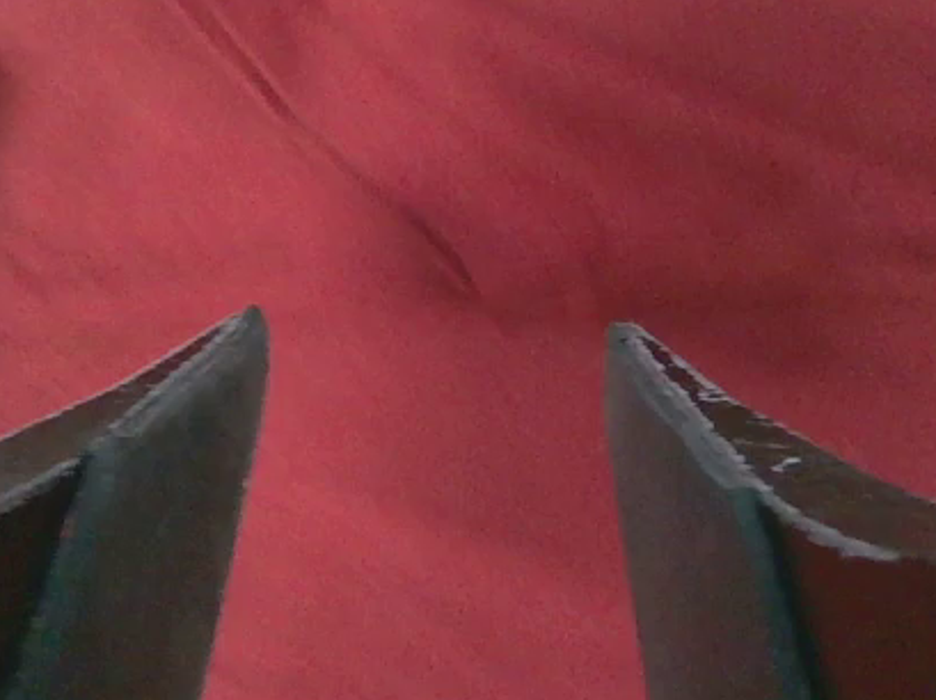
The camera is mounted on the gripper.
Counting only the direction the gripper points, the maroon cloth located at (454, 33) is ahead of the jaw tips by 8 cm.
